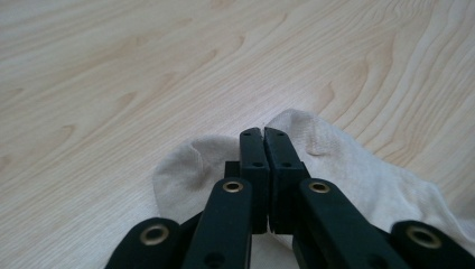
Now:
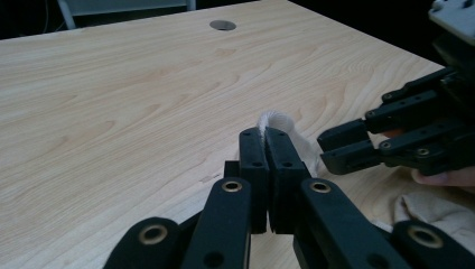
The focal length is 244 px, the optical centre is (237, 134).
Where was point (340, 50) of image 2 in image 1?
out of view
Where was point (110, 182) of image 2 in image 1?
[68, 226]
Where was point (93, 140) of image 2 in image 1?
[45, 159]
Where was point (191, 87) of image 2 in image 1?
[177, 62]
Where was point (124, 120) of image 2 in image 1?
[88, 122]
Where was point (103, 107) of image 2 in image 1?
[59, 103]
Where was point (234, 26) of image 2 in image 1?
out of view
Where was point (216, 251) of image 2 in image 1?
on the gripper
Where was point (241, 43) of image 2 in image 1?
out of view
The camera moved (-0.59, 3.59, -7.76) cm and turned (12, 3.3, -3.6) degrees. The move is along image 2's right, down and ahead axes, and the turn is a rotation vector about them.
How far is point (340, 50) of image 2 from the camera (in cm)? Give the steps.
In image 1: out of view, so can't triangulate
Depth ≈ 42.9 cm
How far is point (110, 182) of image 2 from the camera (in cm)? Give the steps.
In image 1: (68, 226)
Lens distortion: small
With the camera's turn undone = (68, 226) rotated by (-12, -3.3, 3.6) degrees = (18, 283)
Disparity in y = 283 − 182 = 101 px
Pixels from centre = 283 − 134 = 149 px
Depth = (focal length × move down − pixels from centre × move ahead) / disparity = (244 × 3.59 − 149 × (-7.76)) / 101 = (875.96 − (-1156.24)) / 101 = 2032.2 / 101 = 20.1 cm
